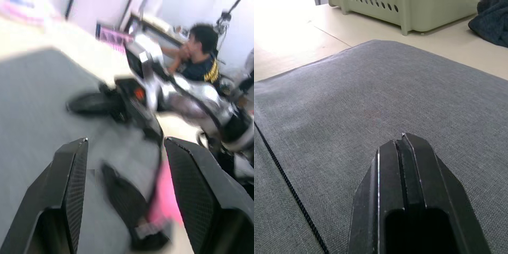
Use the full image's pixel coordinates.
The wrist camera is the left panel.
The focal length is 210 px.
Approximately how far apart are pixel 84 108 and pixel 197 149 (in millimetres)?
259

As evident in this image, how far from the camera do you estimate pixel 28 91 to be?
1.015ft

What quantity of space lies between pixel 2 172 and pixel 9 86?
163 millimetres

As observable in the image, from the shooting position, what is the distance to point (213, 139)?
0.37 metres

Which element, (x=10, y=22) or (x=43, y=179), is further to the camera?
(x=10, y=22)

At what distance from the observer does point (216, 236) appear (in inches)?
2.45

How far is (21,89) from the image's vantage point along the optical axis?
307 millimetres

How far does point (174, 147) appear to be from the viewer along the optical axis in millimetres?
90

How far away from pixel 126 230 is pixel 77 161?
0.17 meters

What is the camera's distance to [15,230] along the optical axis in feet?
0.17

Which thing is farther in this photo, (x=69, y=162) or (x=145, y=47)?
(x=145, y=47)

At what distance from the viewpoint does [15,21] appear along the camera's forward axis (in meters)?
0.57

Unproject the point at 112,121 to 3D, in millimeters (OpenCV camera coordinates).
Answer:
(-24, -8, 344)

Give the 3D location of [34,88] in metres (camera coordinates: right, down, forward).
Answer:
(-0.148, -0.062, 0.324)

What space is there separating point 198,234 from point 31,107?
0.892ft

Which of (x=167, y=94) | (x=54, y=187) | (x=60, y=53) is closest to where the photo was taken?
(x=54, y=187)

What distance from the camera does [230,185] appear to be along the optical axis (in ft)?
0.21
